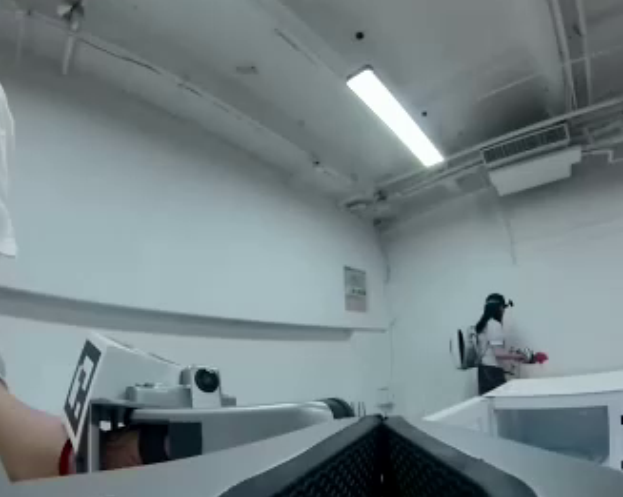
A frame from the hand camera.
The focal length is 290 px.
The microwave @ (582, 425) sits forty-eight centimetres from the camera.
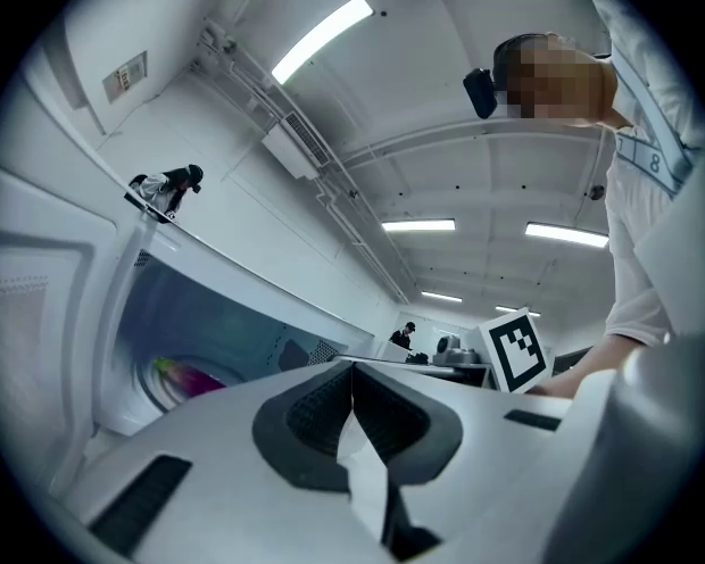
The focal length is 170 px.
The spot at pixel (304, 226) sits three hundred three centimetres from the camera.
